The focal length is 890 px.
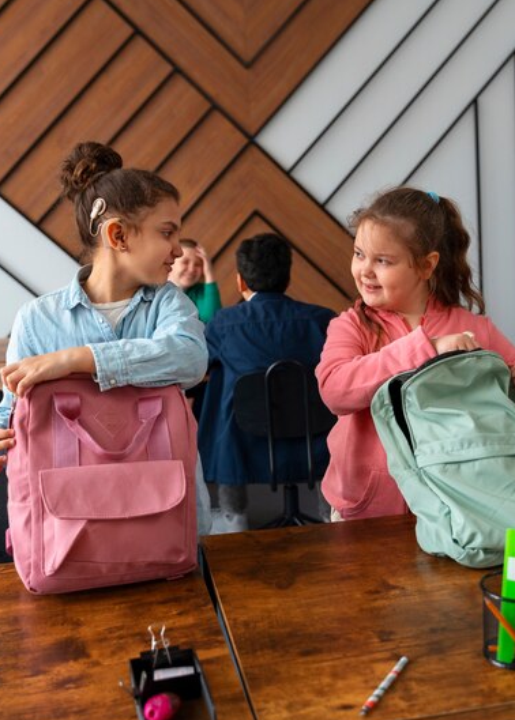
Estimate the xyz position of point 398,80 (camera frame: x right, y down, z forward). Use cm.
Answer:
(77, -152, 477)

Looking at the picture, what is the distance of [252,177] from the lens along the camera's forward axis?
4.75 metres

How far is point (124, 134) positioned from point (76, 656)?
12.7ft

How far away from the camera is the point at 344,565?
1.42m

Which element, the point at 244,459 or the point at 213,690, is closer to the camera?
the point at 213,690

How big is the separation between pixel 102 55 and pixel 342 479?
3.48 m

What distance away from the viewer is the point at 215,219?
15.6 feet

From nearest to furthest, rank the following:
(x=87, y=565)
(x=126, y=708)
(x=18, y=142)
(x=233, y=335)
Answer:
(x=126, y=708), (x=87, y=565), (x=233, y=335), (x=18, y=142)

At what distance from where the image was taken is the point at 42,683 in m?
1.10

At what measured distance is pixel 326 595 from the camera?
4.31ft

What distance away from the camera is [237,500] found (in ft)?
11.5

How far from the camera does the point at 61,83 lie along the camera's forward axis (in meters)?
4.56

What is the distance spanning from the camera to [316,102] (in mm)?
4741

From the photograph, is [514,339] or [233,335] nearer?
[233,335]

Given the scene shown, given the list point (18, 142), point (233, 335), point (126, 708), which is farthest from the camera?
point (18, 142)

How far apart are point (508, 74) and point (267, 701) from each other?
449 centimetres

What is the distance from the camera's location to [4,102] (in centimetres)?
454

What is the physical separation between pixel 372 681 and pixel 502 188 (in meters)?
4.26

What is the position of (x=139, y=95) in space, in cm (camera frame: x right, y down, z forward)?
(-62, -139, 462)

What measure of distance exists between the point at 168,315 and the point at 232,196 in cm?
325

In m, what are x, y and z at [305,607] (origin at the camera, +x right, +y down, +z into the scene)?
(0.07, 0.35, 1.28)

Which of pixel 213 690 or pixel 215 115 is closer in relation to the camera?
pixel 213 690

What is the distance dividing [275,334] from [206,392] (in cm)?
38
